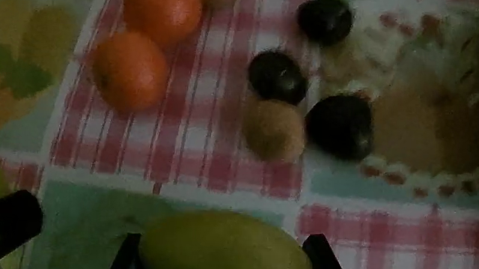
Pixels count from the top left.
the small dark fruit near (275, 75) breadth: 25 millimetres.
depth of the small dark fruit near (275, 75): 150 millimetres.
